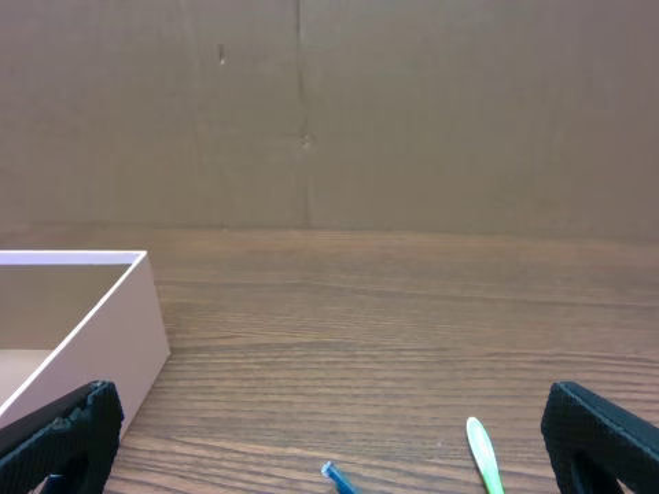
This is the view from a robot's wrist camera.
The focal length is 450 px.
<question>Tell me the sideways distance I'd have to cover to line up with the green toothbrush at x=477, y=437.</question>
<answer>right 10.3 cm</answer>
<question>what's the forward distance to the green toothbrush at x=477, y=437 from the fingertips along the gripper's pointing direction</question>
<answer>15.1 cm</answer>
